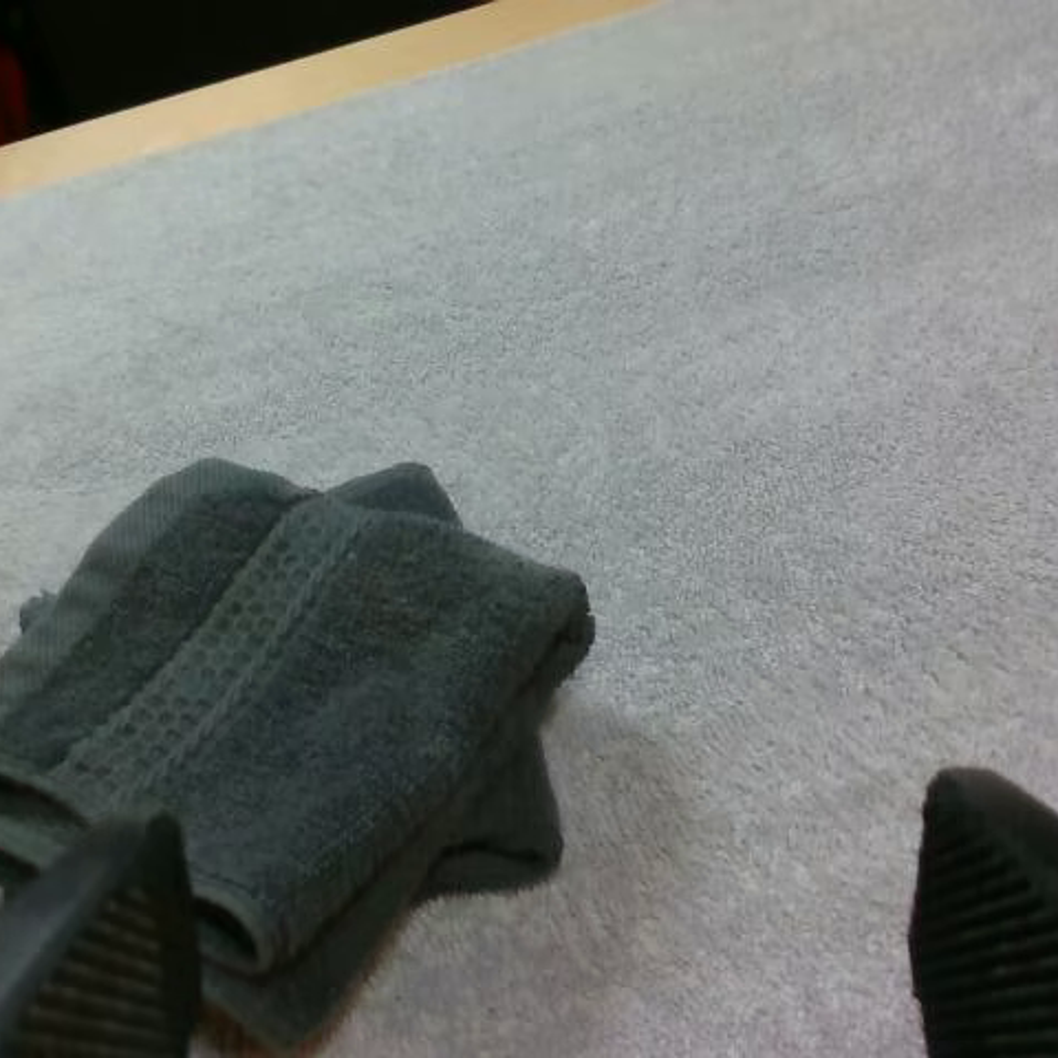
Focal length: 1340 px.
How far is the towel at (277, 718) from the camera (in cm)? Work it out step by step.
Actual size ≈ 16.4 cm
Edges: (56, 597), (551, 869)
Apparent size = √((551 − 56)² + (869 − 597)²) = 565 px
Depth = focal length × actual size ÷ apparent size = 1340 × 16.4 ÷ 565 = 38.9 cm
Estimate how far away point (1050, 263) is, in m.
0.47
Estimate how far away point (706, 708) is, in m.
0.38
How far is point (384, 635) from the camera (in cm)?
36.6
